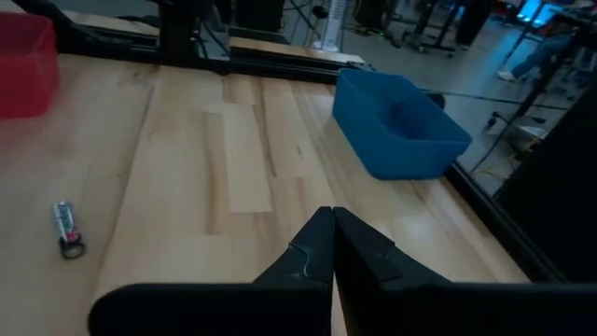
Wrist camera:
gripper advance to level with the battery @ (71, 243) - 8.5 centimetres.
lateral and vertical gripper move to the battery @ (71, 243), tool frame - 17.5 centimetres to the left, then 6.8 centimetres down.
